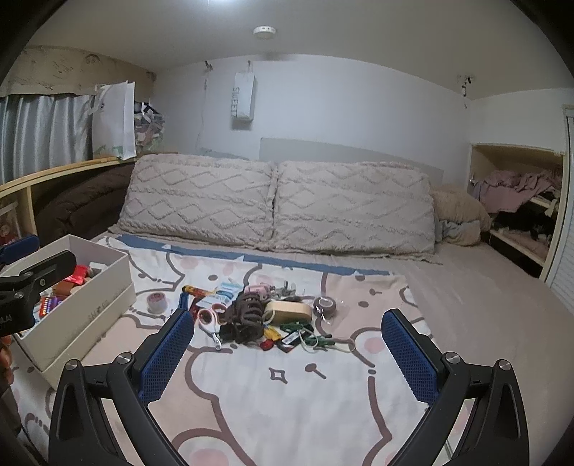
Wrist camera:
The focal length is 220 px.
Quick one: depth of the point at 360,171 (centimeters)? 81.6 centimeters
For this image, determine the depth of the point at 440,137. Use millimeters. 1022 millimeters
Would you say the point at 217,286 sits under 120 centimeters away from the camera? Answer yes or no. yes
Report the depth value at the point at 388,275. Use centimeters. 52.4 centimeters
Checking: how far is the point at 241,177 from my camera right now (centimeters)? 80.8 centimeters
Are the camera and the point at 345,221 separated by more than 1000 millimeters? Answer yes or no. no
